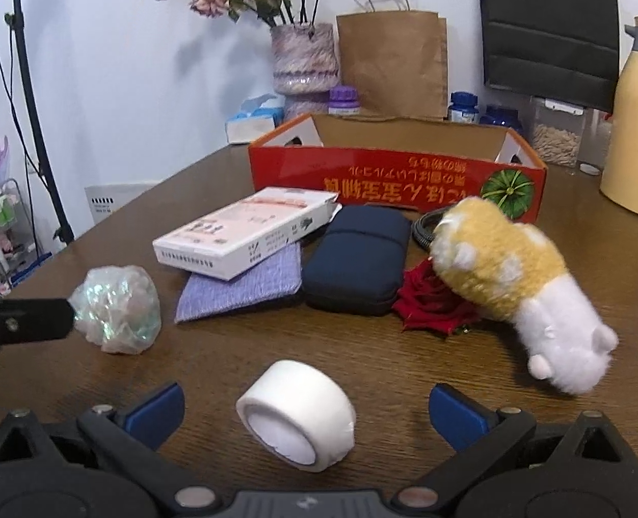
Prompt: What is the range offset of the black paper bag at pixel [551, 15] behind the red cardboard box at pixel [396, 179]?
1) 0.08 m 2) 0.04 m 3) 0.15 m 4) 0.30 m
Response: 1) 0.08 m

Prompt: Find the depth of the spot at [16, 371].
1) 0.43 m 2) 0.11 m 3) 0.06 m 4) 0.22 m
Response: 4) 0.22 m

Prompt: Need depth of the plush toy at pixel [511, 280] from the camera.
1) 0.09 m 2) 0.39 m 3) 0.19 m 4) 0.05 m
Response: 3) 0.19 m

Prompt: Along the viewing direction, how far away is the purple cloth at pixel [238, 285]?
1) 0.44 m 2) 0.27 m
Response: 2) 0.27 m

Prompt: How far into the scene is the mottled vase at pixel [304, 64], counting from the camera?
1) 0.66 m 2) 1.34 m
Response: 1) 0.66 m

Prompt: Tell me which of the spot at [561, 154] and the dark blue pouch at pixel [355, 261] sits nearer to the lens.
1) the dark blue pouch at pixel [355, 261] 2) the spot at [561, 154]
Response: 1) the dark blue pouch at pixel [355, 261]

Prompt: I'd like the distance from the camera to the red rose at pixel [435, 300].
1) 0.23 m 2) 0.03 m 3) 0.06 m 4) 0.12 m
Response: 1) 0.23 m

